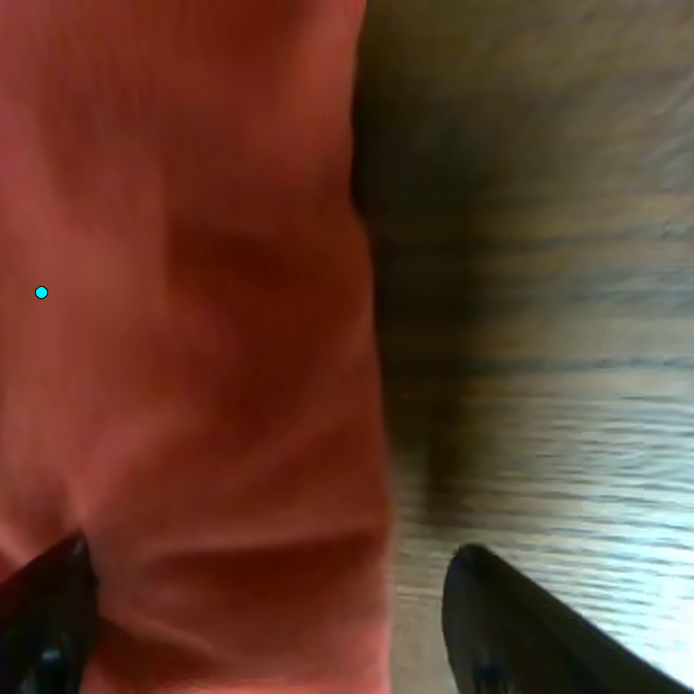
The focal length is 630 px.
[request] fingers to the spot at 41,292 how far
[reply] About 60 millimeters from the spot at 41,292.
